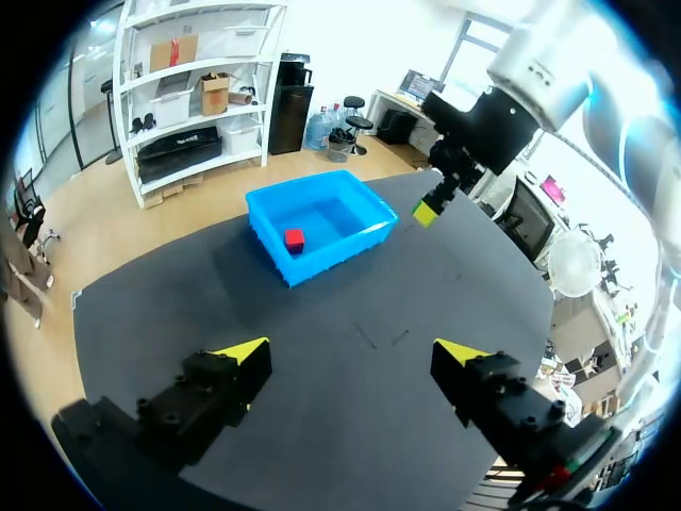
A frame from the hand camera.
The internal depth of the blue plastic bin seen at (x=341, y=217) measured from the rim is 6.9 centimetres.
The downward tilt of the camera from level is 49 deg.
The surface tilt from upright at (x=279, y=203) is 4 deg.
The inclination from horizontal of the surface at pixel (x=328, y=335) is 0 deg.
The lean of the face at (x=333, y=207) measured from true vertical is 87 deg.
